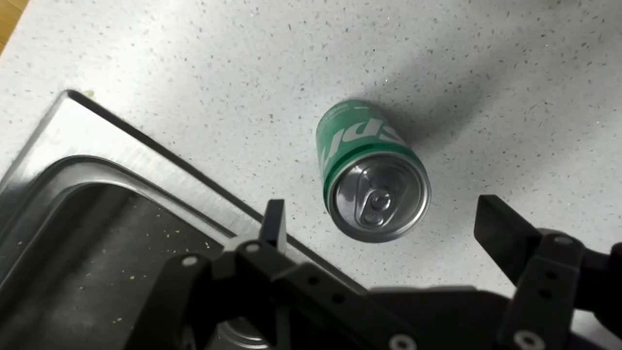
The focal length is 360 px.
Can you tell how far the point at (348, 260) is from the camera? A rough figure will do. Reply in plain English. The depth is 331 mm.
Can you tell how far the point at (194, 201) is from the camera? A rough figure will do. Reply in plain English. The depth is 297 mm.
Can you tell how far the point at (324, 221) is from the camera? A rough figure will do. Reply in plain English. The depth is 312 mm.
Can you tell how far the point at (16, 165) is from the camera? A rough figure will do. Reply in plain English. The depth is 280 mm.
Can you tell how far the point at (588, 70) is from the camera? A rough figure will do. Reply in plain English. The depth is 268 mm.
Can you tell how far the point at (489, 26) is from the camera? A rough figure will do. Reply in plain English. The depth is 251 mm.
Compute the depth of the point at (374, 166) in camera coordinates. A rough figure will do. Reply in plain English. That's 185 mm.
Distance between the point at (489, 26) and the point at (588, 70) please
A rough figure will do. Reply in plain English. roughly 89 mm
